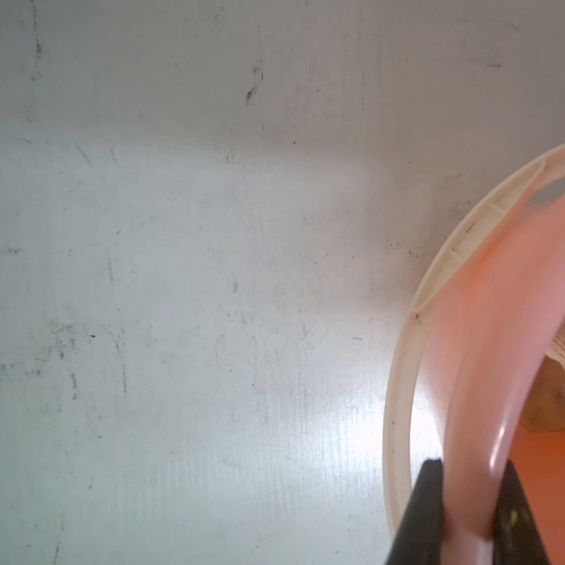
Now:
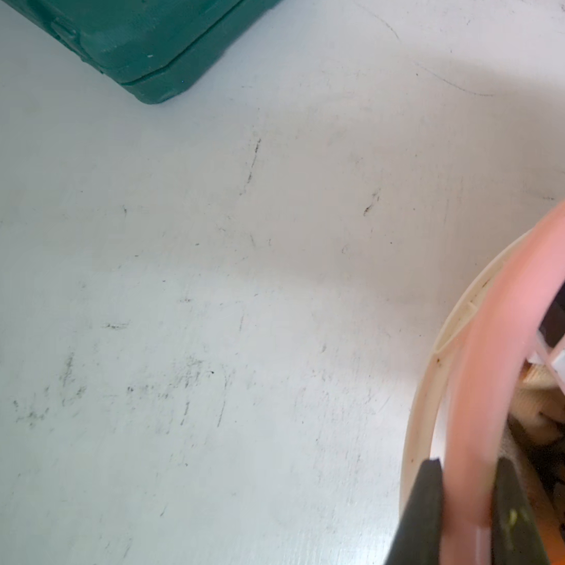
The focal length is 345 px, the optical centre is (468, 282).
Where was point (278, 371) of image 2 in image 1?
[182, 321]
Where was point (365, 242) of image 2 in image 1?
[258, 144]
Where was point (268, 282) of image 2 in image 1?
[131, 214]
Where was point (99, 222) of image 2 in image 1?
out of view
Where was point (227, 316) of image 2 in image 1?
[86, 265]
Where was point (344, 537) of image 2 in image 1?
[306, 463]
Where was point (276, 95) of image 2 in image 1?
out of view
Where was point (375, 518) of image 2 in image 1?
[335, 441]
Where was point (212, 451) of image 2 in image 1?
[128, 418]
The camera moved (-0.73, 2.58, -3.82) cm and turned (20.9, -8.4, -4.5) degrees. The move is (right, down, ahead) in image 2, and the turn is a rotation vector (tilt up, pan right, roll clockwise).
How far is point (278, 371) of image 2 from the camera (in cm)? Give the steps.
Match in image 1: (182, 321)
Lens distortion: small, but non-square pixels can throw off triangulation
Depth by eye: about 24.5 cm
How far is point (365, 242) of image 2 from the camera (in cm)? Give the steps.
Match in image 1: (258, 144)
Lens distortion: small, but non-square pixels can throw off triangulation
Depth by eye: about 27.5 cm
